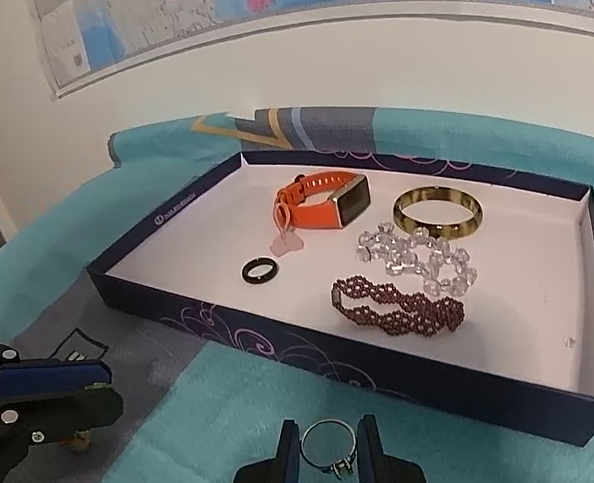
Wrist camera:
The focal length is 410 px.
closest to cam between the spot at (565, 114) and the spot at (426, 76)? the spot at (565, 114)
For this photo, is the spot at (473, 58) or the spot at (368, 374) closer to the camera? the spot at (368, 374)
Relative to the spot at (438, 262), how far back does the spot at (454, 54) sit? approx. 93 millimetres
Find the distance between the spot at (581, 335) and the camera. approx. 161 millimetres
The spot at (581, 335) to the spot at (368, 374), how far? approx. 112 millimetres
